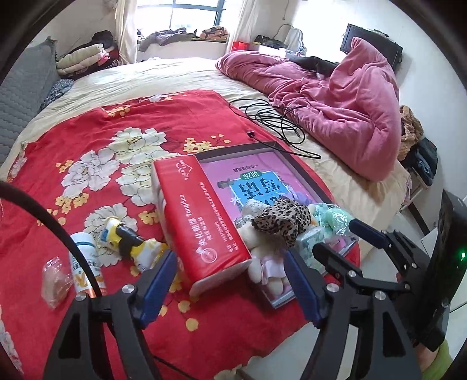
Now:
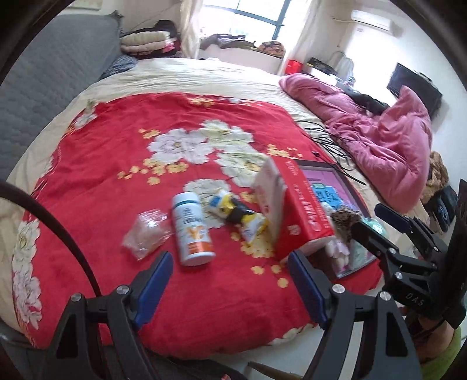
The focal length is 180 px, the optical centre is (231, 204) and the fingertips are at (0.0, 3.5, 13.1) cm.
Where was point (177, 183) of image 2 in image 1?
[79, 218]
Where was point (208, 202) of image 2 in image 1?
[100, 237]
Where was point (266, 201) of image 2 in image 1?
[160, 221]
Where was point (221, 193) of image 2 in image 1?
[109, 224]
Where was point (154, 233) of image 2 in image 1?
[56, 283]
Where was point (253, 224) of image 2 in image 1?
[143, 256]
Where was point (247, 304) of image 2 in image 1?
[151, 351]
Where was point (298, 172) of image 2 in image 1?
[192, 173]
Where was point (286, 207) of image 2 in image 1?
[170, 232]
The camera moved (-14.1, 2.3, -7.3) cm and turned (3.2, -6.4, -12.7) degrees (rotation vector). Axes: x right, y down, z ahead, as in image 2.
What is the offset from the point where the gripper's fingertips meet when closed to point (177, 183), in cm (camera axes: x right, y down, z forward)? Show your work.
Match in image 1: (79, 218)
Lens distortion: too large to triangulate
Estimated depth ≈ 33.9 cm
Right of the camera ≈ -10.7 cm
Down from the camera ≈ -4.2 cm
Offset = (right, down, depth) - fingertips = (-10.7, -4.2, 33.9) - (0.0, 3.5, 13.1) = (-10.7, -7.7, 20.8) cm
Between the fingers? no
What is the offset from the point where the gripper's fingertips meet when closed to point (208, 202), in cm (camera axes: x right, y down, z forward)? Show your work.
Match in image 1: (100, 237)
Lens distortion: too large to triangulate
Estimated depth ≈ 32.8 cm
Right of the camera = (x - centre x) * depth / focal length = (208 - 231) * 32.8 / 180 = -4.2 cm
Down from the camera = (y - centre y) * depth / focal length = (202 - 204) * 32.8 / 180 = -0.4 cm
Offset = (right, down, depth) - fingertips = (-4.2, -0.4, 32.8) - (0.0, 3.5, 13.1) = (-4.2, -3.9, 19.7) cm
Between the fingers? no
